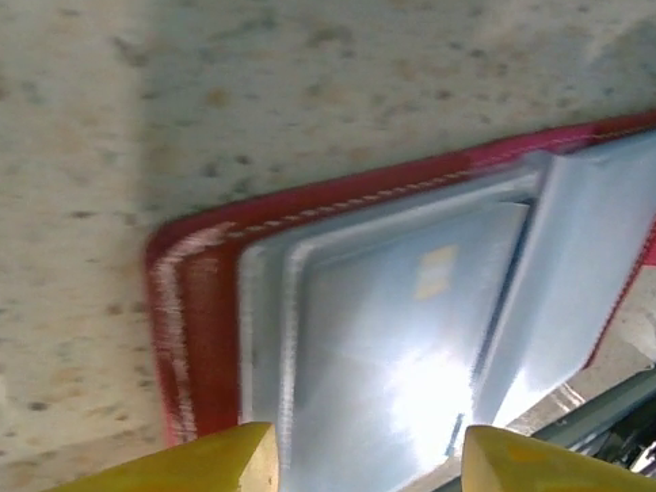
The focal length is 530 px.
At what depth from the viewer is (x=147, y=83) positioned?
62 millimetres

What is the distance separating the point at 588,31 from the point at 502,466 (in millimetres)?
84

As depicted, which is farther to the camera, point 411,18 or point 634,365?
point 634,365

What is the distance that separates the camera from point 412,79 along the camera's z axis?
0.083m

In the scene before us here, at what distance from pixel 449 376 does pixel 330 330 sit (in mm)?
48

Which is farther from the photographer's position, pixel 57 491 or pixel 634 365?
pixel 634 365

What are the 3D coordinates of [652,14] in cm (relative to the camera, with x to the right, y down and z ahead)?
(7.1, -5.0, 11.1)

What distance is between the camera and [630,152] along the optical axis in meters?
0.121

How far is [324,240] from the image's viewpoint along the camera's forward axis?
7.9 centimetres

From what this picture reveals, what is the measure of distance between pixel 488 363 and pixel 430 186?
63 millimetres

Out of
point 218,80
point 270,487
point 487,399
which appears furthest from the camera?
point 487,399

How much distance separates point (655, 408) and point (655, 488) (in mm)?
351

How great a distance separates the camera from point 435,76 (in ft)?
0.281

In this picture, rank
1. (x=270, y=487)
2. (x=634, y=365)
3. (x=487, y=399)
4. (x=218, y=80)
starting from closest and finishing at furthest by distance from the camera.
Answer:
(x=218, y=80)
(x=270, y=487)
(x=487, y=399)
(x=634, y=365)

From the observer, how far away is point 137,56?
60 mm

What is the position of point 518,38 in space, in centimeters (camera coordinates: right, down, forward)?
(3.4, -3.7, 9.2)

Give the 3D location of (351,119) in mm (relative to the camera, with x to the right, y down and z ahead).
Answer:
(4, -19, 81)

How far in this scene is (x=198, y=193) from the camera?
73 mm

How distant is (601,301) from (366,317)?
104 millimetres

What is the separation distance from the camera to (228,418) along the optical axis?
90mm

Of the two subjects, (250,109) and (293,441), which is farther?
(293,441)

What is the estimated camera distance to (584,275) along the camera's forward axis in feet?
0.460

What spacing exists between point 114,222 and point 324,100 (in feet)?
0.108
